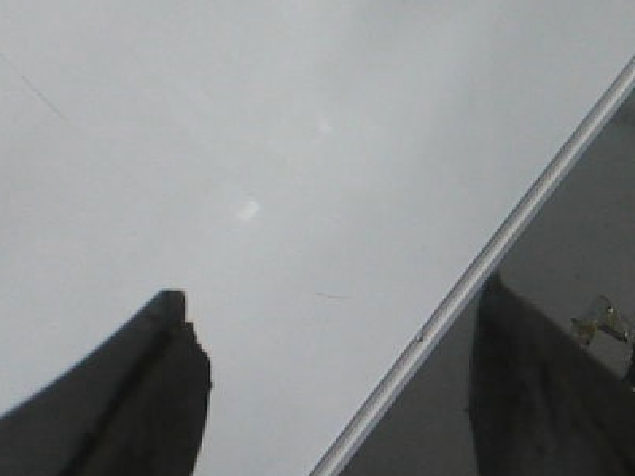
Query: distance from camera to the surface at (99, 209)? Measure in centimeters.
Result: Roughly 31.5cm.
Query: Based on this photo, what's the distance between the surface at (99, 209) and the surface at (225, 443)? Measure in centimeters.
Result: Roughly 14.3cm.
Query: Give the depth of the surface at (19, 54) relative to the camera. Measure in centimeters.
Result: Roughly 27.7cm.
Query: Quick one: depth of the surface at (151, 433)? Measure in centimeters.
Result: Roughly 9.7cm.
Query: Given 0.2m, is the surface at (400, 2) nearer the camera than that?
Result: No.
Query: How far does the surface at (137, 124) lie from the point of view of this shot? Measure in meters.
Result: Roughly 0.311m.
